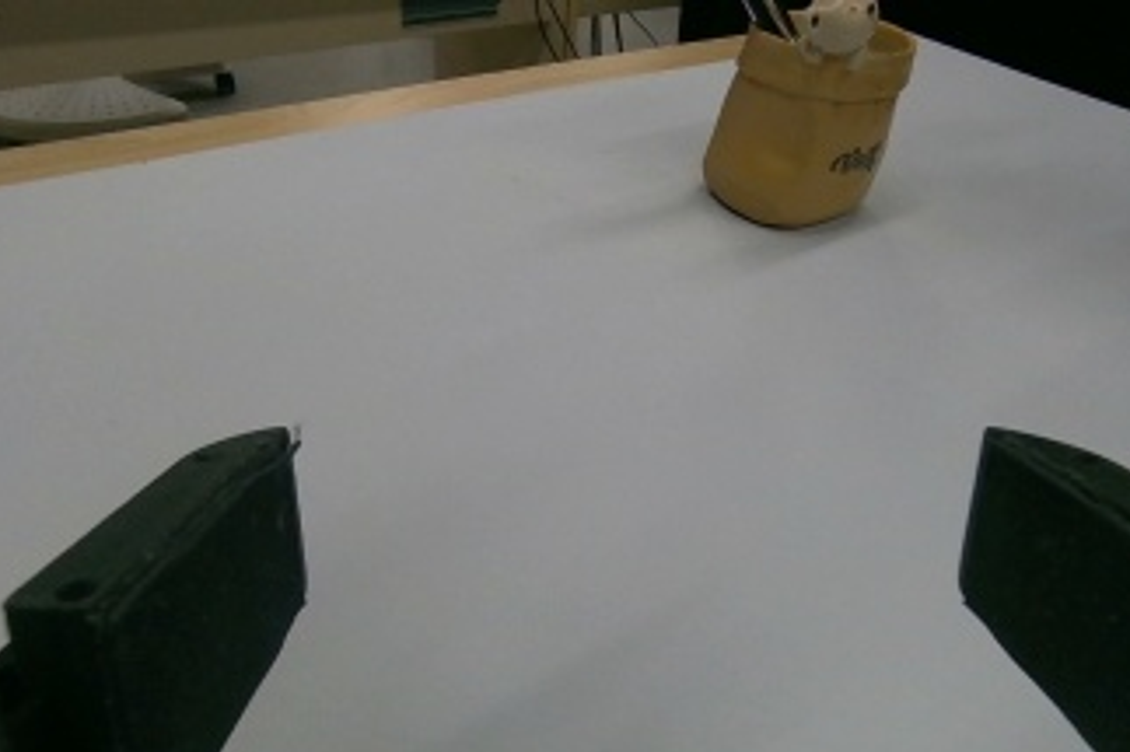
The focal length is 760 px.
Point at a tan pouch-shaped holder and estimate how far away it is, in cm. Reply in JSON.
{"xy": [795, 145], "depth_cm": 33.0}
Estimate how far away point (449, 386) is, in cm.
25.8
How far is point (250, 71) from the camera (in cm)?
213.3
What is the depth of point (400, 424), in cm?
24.2
